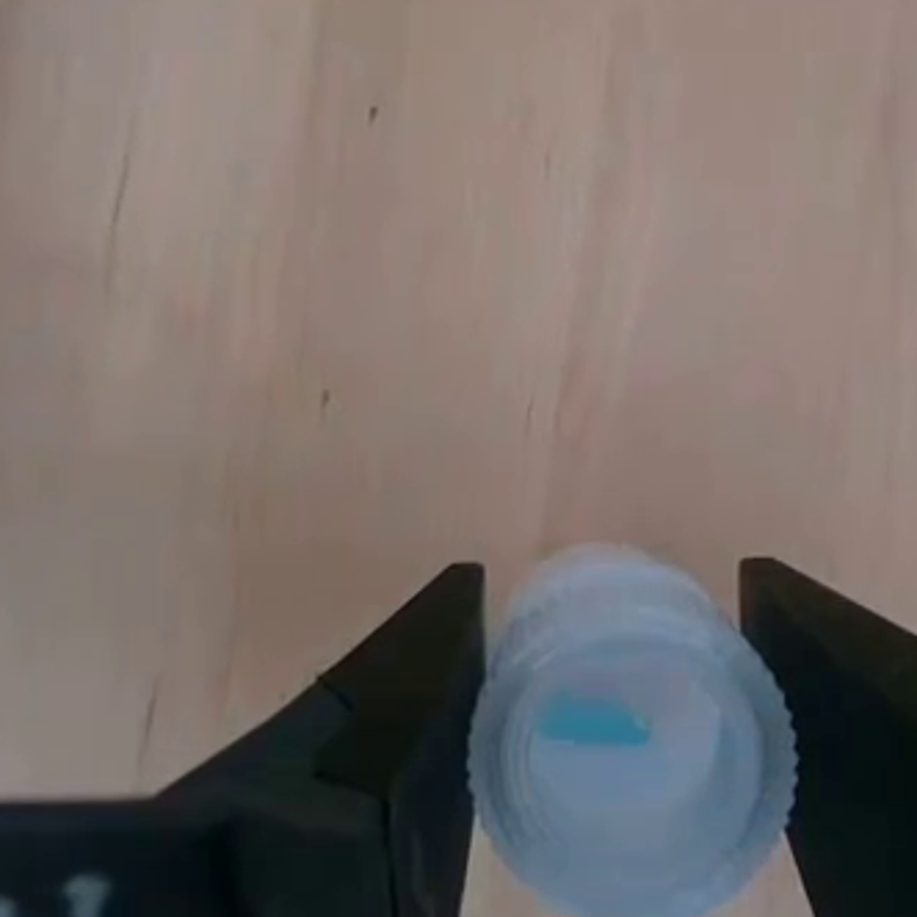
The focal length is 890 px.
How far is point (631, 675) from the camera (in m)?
0.082
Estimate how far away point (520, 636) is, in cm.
8.6
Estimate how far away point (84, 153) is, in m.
0.140
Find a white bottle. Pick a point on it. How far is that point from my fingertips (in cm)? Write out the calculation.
Where the fingertips would meet: pixel (626, 609), depth: about 10.9 cm
White bottle: pixel (633, 749), depth: about 8.4 cm
Forward = object depth - fingertip depth = 8.4 - 10.9 = -2.5 cm
Right of the fingertips: about -0.2 cm
Down from the fingertips: about 0.9 cm
Distance = sqrt(forward^2 + right^2 + down^2) = sqrt((-2.5)^2 + (-0.2)^2 + 0.9^2) = 2.7 cm
